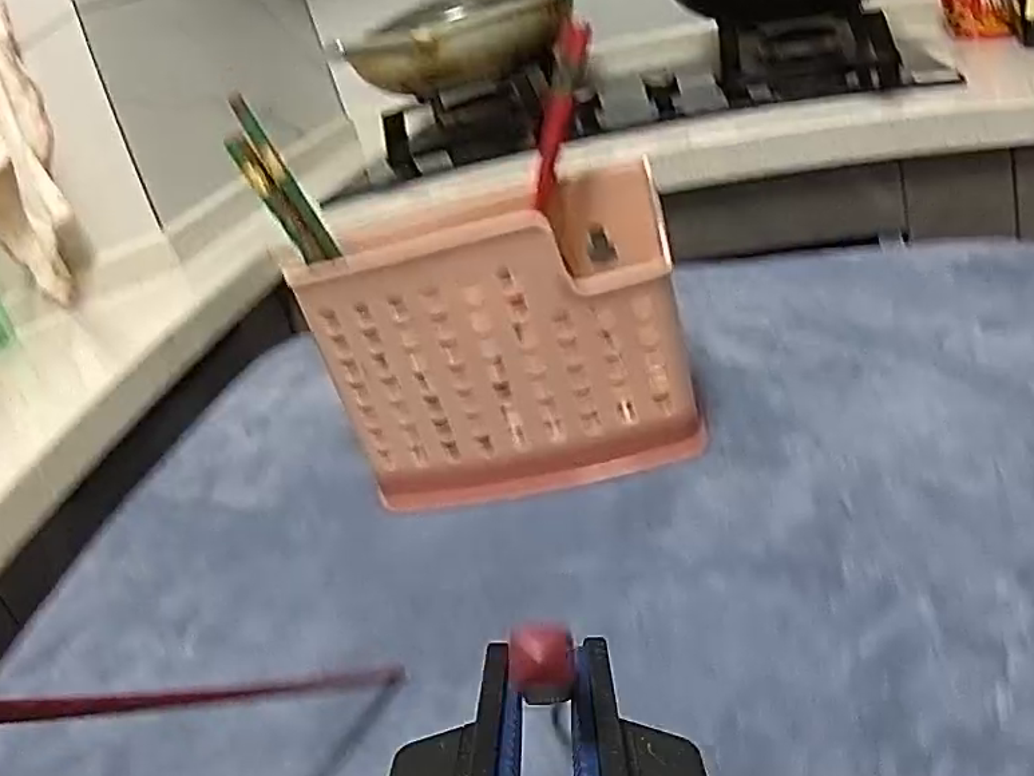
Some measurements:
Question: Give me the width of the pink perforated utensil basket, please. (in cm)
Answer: 17.7 cm

